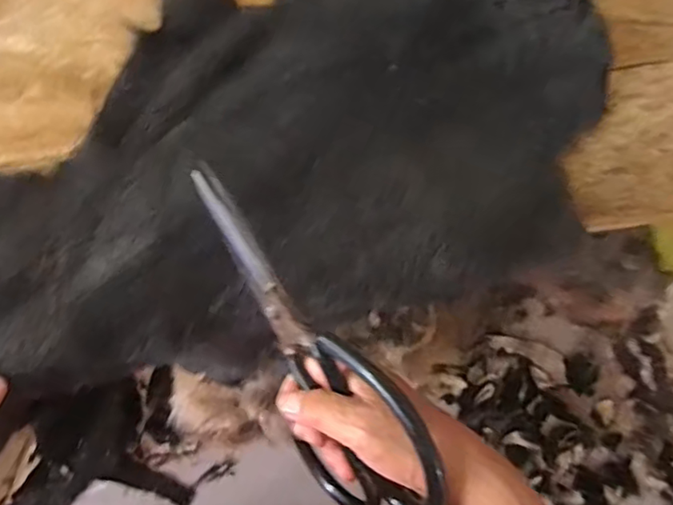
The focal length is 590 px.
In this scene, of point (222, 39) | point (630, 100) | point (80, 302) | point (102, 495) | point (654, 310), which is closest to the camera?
point (80, 302)

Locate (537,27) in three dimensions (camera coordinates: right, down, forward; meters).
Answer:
(0.176, -0.204, 0.565)

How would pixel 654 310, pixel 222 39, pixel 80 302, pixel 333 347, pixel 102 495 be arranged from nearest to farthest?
1. pixel 333 347
2. pixel 80 302
3. pixel 222 39
4. pixel 102 495
5. pixel 654 310

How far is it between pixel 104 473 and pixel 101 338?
0.857 m

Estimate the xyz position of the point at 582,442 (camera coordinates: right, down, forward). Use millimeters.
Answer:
(490, 387, 1343)

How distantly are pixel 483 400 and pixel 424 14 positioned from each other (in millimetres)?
994

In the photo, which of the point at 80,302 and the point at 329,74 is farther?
the point at 329,74

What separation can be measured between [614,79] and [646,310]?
85.2 cm

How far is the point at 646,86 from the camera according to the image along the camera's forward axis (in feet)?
1.940

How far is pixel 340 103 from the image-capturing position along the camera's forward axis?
51.4cm

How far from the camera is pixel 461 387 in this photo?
4.411 ft

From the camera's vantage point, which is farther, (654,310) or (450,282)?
(654,310)

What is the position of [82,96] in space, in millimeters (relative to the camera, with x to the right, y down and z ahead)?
(-219, -135, 478)

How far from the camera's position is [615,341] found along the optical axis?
1.406 metres

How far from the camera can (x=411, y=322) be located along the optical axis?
124.0 cm

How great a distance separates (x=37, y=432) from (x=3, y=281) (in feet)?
2.473

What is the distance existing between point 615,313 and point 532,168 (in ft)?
3.193

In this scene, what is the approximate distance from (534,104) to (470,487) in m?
0.350

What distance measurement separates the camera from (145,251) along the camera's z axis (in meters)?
0.433

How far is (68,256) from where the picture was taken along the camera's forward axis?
0.414 m

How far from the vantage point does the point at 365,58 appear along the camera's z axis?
532mm

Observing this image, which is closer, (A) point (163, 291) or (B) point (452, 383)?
(A) point (163, 291)

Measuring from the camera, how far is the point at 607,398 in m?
1.395
